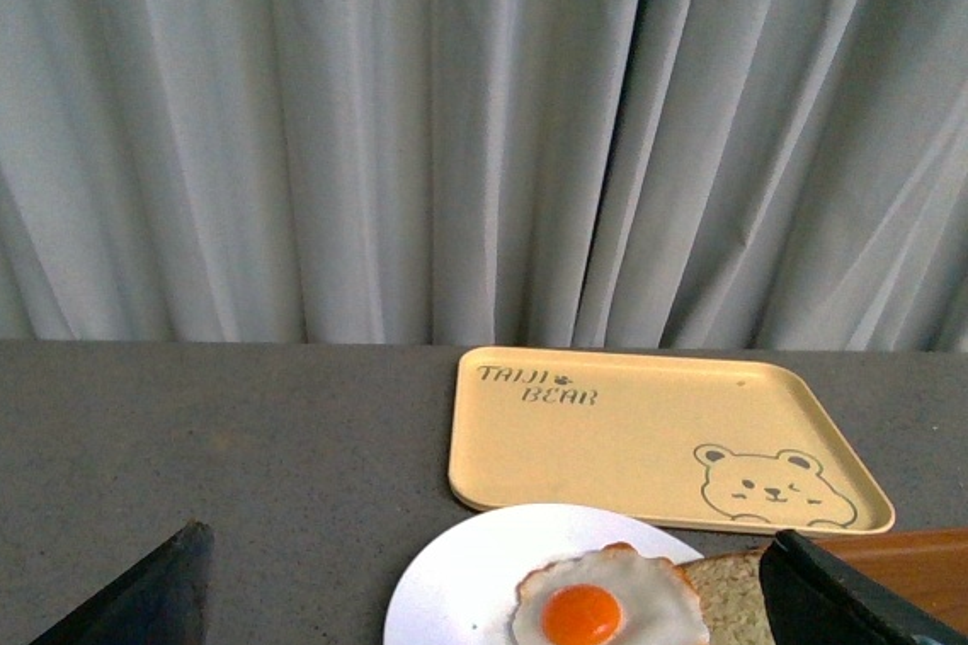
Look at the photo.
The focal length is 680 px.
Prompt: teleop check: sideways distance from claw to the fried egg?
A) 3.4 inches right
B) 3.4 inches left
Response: A

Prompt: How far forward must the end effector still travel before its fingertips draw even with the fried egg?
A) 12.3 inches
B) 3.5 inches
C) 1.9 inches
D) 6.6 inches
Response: D

